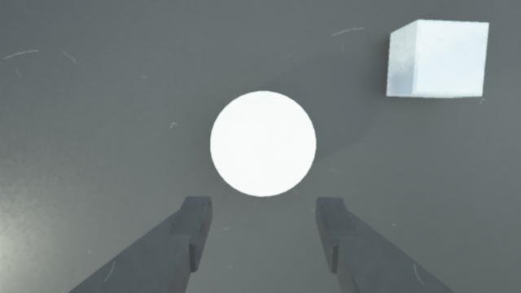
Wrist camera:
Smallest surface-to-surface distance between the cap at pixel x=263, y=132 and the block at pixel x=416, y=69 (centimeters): 4
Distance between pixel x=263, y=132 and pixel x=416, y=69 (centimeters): 7
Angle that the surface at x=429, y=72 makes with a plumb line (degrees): 90
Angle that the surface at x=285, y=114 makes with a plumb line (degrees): 90
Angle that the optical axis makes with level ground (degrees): 83
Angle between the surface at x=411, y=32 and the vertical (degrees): 0
